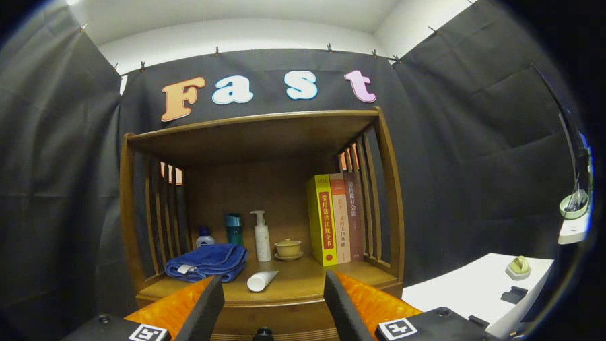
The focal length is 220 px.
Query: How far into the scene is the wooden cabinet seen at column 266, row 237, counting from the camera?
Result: 72.1cm
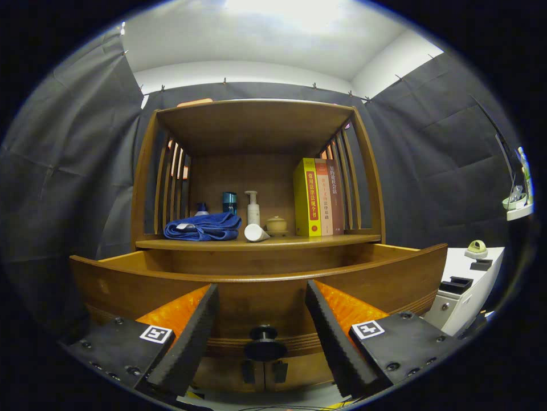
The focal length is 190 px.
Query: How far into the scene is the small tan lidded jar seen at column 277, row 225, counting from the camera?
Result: 68.3cm
